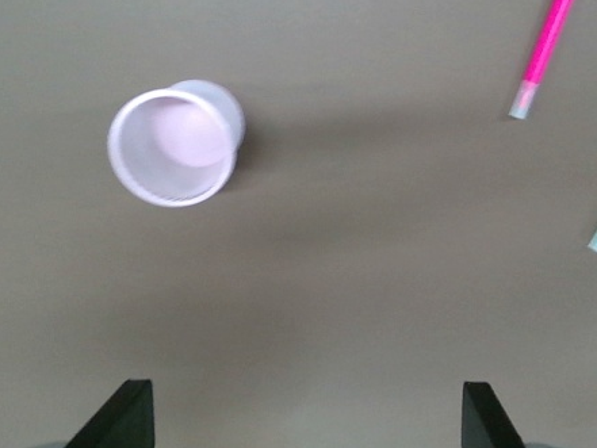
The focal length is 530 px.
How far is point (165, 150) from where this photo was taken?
1.584 feet

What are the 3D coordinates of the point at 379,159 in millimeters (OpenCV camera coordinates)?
(78, -63, 498)

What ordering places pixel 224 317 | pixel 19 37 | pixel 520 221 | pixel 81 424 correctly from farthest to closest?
pixel 81 424
pixel 224 317
pixel 520 221
pixel 19 37

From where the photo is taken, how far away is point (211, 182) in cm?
46.1

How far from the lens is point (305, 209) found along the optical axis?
0.519 m

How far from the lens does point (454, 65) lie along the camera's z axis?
0.463 meters

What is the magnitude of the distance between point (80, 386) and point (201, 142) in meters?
0.316

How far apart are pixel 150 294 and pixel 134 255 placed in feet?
0.153

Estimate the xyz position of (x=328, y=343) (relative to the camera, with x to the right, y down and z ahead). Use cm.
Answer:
(3.4, 13.0, 58.4)

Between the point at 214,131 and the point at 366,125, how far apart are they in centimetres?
13.9

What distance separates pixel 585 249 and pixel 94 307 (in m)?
0.521

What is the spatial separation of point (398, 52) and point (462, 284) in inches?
10.08

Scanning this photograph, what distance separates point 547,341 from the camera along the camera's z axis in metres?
0.588

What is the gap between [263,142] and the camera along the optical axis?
49.2 centimetres

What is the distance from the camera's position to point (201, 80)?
0.469 metres

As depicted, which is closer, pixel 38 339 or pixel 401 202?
pixel 401 202

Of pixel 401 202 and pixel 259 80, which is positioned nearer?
pixel 259 80

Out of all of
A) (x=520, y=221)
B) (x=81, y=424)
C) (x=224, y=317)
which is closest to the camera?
(x=520, y=221)

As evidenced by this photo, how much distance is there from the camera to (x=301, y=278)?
1.806ft

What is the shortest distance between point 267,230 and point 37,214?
8.59 inches

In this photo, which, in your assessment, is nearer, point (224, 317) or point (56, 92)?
point (56, 92)

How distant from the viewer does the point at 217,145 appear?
479 millimetres

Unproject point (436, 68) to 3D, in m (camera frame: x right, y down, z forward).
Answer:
(0.126, -0.142, 0.464)
